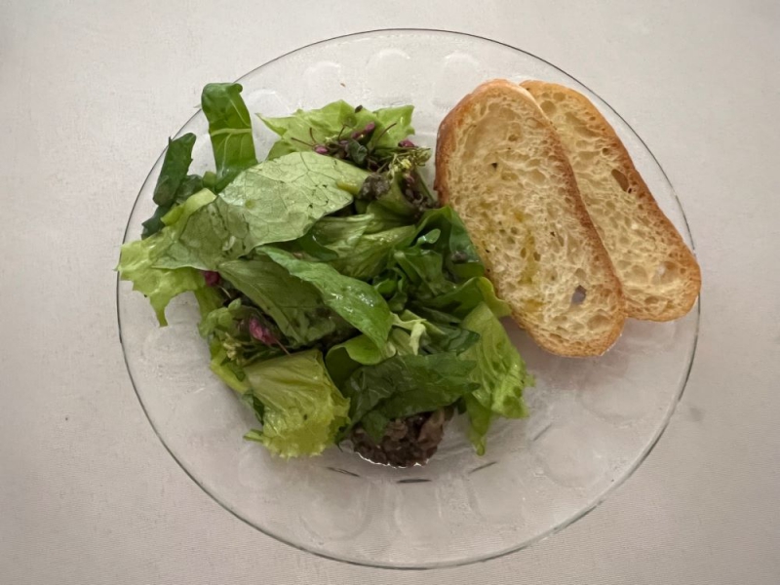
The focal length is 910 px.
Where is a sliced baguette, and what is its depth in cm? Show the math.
Position in the image: (528, 220)
Opposite edges: (470, 94), (593, 355)
Apparent span = sqrt((593 - 470)**2 + (355 - 94)**2) = 289 px
Actual span ~ 12.8 cm
Distance from the camera = focal length * actual span / apparent span = 910 * 12.8 / 289 = 40.3 cm
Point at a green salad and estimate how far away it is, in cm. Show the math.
Position in the image: (331, 282)
Opposite edges: (184, 136), (483, 437)
Apparent span = sqrt((483 - 184)**2 + (437 - 136)**2) = 424 px
Actual span ~ 17.5 cm
Distance from the camera = focal length * actual span / apparent span = 910 * 17.5 / 424 = 37.6 cm
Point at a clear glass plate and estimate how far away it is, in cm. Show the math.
Position in the image: (456, 479)
Opposite edges: (289, 54), (491, 557)
Apparent span = sqrt((491 - 289)**2 + (557 - 54)**2) = 542 px
Actual span ~ 23.0 cm
Distance from the camera = focal length * actual span / apparent span = 910 * 23.0 / 542 = 38.6 cm
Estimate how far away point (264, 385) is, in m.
0.374
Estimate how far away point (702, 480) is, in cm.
40.6
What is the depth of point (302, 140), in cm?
40.3
